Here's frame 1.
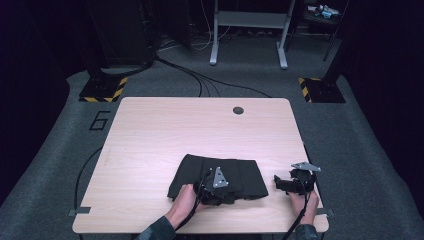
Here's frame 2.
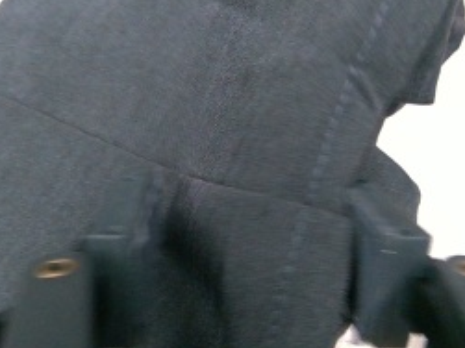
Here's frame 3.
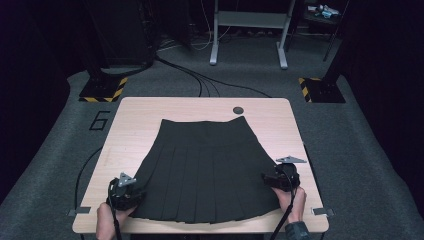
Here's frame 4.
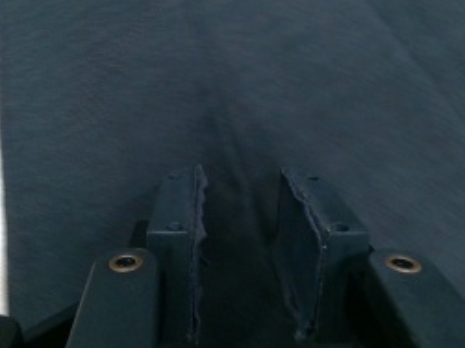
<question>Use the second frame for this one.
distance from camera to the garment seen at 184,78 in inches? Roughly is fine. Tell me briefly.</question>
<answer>That's 6 inches.</answer>
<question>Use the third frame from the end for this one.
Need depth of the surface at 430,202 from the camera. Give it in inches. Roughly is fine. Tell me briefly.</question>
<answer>Maybe 5 inches.</answer>
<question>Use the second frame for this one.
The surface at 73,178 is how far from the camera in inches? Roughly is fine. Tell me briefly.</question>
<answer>About 5 inches from the camera.</answer>
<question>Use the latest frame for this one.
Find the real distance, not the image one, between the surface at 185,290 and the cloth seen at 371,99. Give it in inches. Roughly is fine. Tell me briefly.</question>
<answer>It comes to 3 inches.</answer>
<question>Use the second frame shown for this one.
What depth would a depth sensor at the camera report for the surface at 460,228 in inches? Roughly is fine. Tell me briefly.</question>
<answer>Somewhere near 5 inches.</answer>
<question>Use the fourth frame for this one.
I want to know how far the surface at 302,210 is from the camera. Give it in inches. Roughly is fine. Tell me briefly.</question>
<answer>3 inches, roughly.</answer>
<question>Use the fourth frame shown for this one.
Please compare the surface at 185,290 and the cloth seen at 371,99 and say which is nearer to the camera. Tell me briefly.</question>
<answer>It's the surface at 185,290.</answer>
